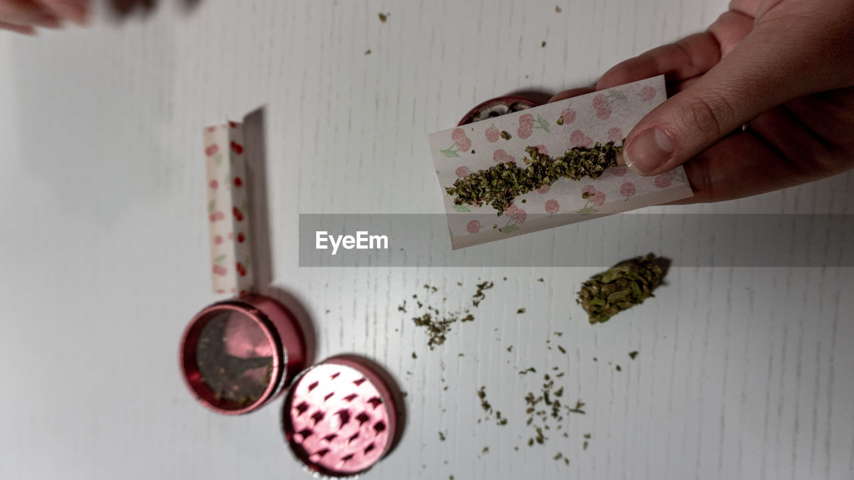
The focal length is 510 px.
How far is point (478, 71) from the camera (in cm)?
22.8
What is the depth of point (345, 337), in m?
0.24
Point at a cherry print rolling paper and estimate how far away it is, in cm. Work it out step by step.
Position in the image: (552, 142)
Opposite edges: (442, 191), (680, 167)
Size in the image = √((680 − 442)² + (191 − 167)²) = 239 px
Real size ≈ 8.9 cm
Depth = focal length × real size ÷ size in the image = 510 × 8.9 ÷ 239 = 19.0 cm
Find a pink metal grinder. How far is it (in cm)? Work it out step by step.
Position in the image: (241, 354)
Opposite edges: (187, 385), (295, 322)
Size in the image = √((295 − 187)² + (385 − 322)²) = 125 px
Real size ≈ 5.8 cm
Depth = focal length × real size ÷ size in the image = 510 × 5.8 ÷ 125 = 23.7 cm
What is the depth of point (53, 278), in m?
0.27
